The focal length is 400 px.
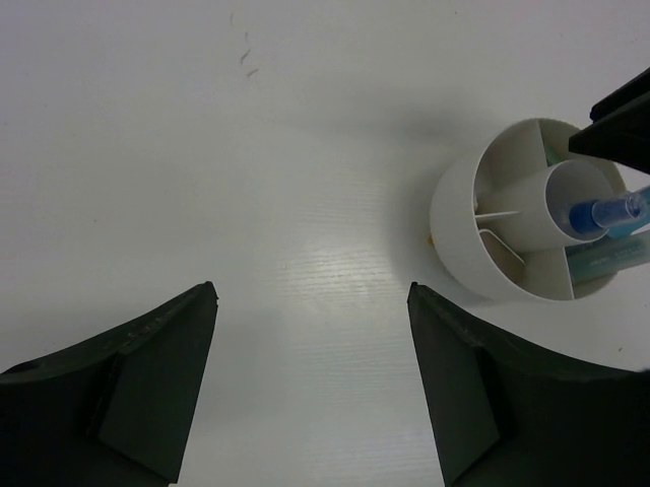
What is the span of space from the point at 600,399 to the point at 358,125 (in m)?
0.363

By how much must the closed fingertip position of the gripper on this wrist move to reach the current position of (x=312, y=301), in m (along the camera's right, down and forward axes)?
(-0.008, 0.033, 0.202)

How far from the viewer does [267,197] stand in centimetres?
35.6

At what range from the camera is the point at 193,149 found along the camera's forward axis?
0.348 meters

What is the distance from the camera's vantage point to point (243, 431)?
324 millimetres

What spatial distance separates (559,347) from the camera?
0.398 metres

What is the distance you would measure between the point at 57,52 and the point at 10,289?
201 millimetres

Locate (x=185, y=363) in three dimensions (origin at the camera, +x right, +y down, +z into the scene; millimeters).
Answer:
(-43, 36, 117)

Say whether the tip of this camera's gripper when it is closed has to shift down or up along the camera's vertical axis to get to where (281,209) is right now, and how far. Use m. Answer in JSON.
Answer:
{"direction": "up", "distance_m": 0.049}

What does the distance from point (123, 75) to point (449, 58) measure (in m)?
0.319

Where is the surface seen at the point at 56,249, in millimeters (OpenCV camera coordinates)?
(-217, 4, 313)

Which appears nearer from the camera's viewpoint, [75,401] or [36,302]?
[75,401]

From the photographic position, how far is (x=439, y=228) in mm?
344

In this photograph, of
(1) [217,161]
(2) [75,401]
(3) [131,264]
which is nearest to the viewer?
(2) [75,401]

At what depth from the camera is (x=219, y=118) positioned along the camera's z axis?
14.04 inches

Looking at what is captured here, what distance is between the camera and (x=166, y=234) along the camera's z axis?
1.092 feet

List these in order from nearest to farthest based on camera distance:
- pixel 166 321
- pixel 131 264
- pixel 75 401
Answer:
pixel 75 401, pixel 166 321, pixel 131 264

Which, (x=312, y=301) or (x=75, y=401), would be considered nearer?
(x=75, y=401)

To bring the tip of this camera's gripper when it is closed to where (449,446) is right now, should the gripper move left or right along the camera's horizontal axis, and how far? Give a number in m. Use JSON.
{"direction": "right", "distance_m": 0.038}

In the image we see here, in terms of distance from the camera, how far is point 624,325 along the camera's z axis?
0.419 metres

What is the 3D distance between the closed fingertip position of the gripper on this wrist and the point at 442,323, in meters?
0.056

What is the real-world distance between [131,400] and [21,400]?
1.27 inches

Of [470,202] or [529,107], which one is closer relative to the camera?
[470,202]

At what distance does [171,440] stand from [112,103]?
12.70 inches

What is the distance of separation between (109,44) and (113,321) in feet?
0.785

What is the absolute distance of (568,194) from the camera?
11.63 inches

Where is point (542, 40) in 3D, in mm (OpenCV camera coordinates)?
(244, -232, 448)
